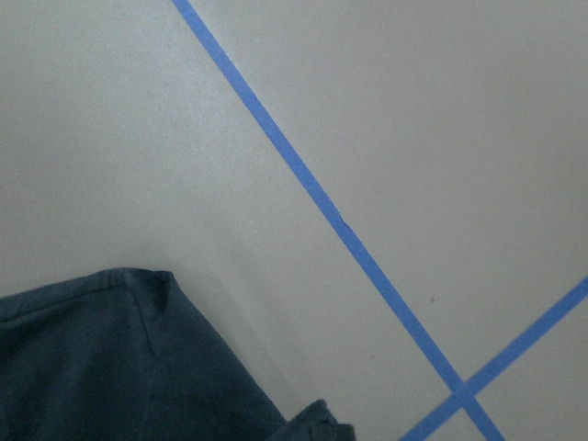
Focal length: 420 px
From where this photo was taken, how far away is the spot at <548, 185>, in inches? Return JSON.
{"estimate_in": 12.0}
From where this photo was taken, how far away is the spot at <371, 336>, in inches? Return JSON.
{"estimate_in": 10.7}
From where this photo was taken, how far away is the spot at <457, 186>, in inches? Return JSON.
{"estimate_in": 11.8}
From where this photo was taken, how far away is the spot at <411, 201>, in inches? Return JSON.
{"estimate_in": 11.6}
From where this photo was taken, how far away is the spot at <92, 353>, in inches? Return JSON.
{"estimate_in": 9.7}
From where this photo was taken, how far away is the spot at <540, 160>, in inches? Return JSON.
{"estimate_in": 12.2}
